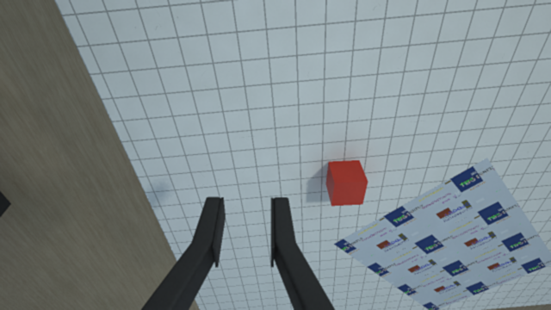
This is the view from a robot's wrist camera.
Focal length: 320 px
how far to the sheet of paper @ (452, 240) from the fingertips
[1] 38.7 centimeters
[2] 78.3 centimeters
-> 1
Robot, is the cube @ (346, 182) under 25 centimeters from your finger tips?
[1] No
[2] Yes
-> 2
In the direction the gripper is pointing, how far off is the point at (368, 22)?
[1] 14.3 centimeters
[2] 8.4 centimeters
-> 1
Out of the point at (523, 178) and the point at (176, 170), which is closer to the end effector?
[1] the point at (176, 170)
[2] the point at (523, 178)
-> 1
